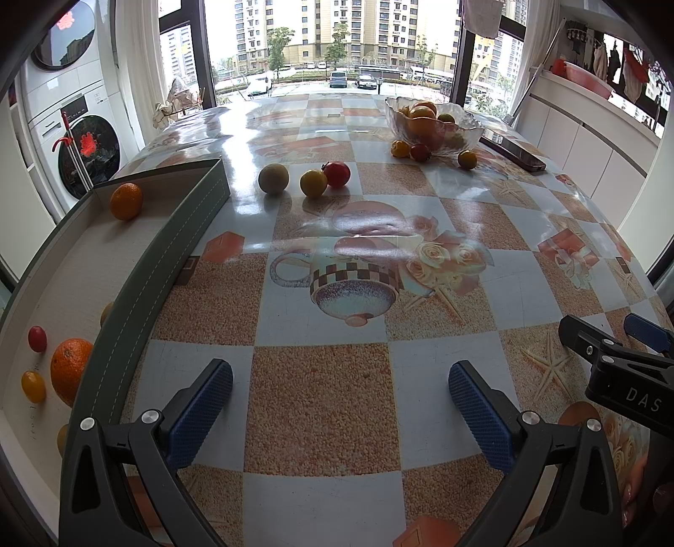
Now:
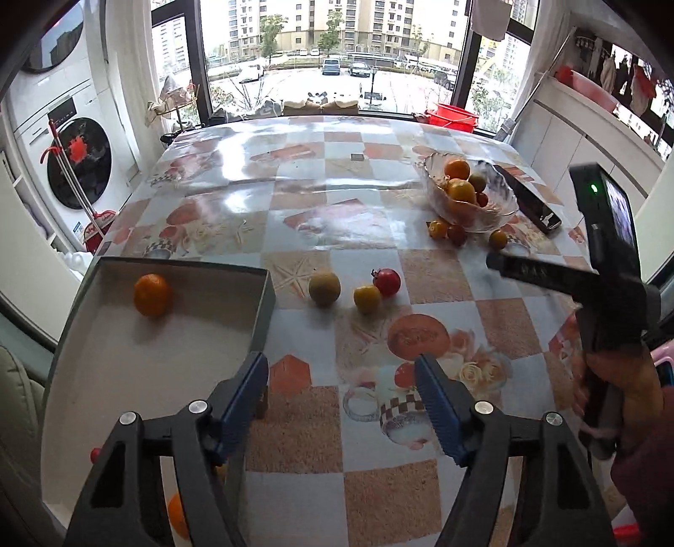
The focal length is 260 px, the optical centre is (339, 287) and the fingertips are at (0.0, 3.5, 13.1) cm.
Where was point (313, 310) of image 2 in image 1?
[262, 199]
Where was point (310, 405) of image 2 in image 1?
[235, 271]
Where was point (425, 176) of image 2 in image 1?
[389, 112]
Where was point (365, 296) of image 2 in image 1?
[310, 180]
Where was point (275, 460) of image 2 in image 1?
[183, 328]
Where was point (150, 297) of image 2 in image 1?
[123, 199]
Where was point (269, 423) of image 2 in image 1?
[190, 289]
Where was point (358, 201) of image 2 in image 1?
[326, 137]
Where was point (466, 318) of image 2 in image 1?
[428, 208]
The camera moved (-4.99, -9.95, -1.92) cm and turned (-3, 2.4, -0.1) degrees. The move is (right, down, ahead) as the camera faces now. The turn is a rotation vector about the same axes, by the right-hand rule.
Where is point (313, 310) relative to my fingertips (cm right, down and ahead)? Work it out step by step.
Same point in image 1: (262, 199)
Lens distortion: small
With the camera's turn undone = (262, 199) rotated by (3, -2.4, 0.1) degrees = (249, 182)
Disparity in y = 182 - 310 = -128 px
Pixels from centre = 182 - 287 = -105 px
Depth = (focal length * move down - pixels from centre * move ahead) / disparity = (260 * (-9.95) - (-105) * (-1.92)) / (-128) = (-2587 - 201.6) / (-128) = -2788.6 / (-128) = 21.8 cm
Right of the camera = (x - centre x) * depth / focal length = (313 - 339) * 21.8 / 260 = -2.2 cm
Down from the camera = (y - centre y) * depth / focal length = (310 - 287) * 21.8 / 260 = 1.9 cm
From the fingertips = (right, down, depth) - fingertips = (-2.2, 1.9, 21.8) - (0.0, 3.5, 13.1) = (-2.2, -1.6, 8.7) cm
Between the fingers? no
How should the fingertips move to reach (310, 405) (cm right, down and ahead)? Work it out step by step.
Same point in image 1: (235, 271)
Lens distortion: too large to triangulate
Estimated depth ~ 16.6 cm
Right of the camera ~ -2.0 cm
Down from the camera ~ 8.2 cm
From the fingertips = (right, down, depth) - fingertips = (-2.0, 8.2, 16.6) - (0.0, 3.5, 13.1) = (-2.0, 4.7, 3.5) cm
Between the fingers? no
